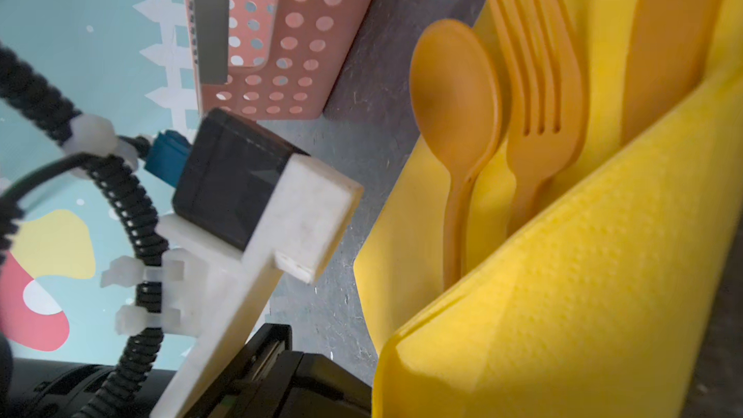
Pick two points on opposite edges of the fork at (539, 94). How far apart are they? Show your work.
Physical size ≈ 1.9 cm
Edge pixels: (511, 97), (585, 90)
Size in pixels = sqrt((585 - 511)^2 + (97 - 90)^2) = 74 px
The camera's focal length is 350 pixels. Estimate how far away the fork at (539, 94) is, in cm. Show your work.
Distance from the camera = focal length * physical size / size in pixels = 350 * 1.9 / 74 = 9.0 cm
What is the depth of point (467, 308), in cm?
8.1
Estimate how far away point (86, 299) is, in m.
0.568
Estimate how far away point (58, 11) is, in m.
0.500
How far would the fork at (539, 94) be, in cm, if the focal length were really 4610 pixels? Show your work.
Distance from the camera = focal length * physical size / size in pixels = 4610 * 1.9 / 74 = 118.4 cm
